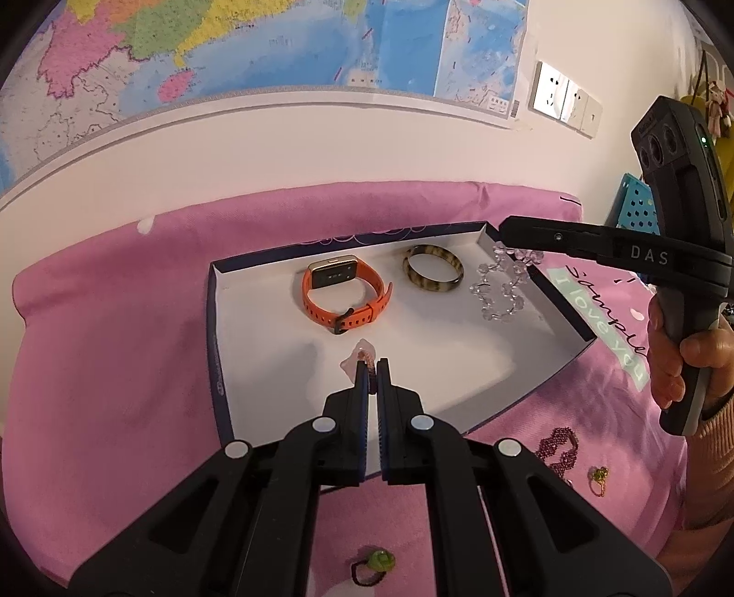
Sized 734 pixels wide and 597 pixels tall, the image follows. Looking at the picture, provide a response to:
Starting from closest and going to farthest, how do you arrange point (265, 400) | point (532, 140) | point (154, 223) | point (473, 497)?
point (473, 497), point (265, 400), point (154, 223), point (532, 140)

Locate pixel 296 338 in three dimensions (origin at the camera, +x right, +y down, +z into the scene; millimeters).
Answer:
(-54, 31, 200)

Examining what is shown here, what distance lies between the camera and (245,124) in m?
0.218

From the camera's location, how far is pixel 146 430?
129mm

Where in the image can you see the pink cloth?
(115, 368)

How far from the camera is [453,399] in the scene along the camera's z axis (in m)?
0.181

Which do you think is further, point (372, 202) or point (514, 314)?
point (372, 202)

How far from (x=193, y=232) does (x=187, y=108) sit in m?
0.129

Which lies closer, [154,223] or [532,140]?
[154,223]

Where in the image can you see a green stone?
(599, 478)

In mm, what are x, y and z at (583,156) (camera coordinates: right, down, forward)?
(460, -301, 420)

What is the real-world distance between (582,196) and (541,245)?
0.603m

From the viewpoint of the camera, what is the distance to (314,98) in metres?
0.226

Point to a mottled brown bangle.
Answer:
[432, 274]

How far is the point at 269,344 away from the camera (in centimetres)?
19.3

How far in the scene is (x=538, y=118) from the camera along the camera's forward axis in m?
0.325

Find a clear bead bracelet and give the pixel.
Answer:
(498, 294)

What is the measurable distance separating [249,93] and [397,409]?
11.07 inches

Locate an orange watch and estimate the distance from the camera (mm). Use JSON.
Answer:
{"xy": [344, 294], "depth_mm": 236}

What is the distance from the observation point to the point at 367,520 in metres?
0.121

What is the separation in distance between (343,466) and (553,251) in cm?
15.0

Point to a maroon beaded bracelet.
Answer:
(558, 450)

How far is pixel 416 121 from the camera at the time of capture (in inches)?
11.12
